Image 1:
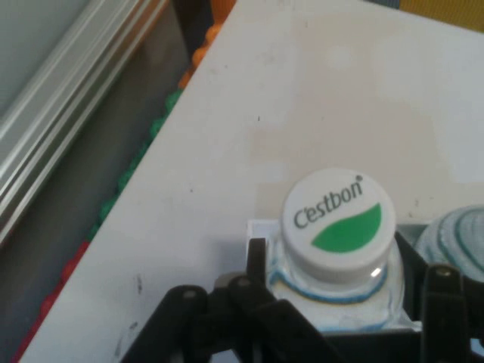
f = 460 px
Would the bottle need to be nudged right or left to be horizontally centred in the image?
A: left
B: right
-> A
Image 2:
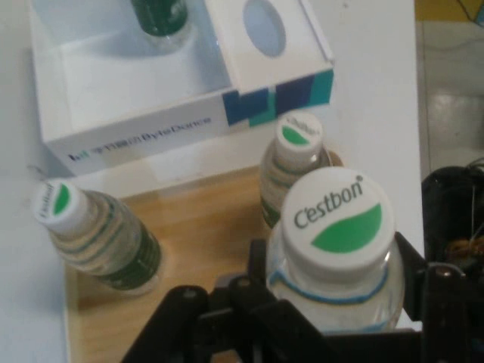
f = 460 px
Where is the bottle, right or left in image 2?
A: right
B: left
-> B
